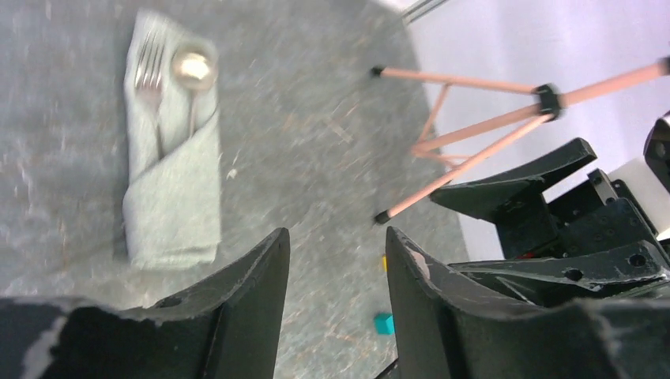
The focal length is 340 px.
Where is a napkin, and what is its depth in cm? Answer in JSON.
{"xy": [171, 199], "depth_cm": 32.5}
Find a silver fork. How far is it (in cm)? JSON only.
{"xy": [152, 50], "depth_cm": 34.0}
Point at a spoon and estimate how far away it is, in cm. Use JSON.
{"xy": [193, 65], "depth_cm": 37.7}
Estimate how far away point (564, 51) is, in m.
0.689
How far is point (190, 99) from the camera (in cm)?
36.9
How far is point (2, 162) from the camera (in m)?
0.265
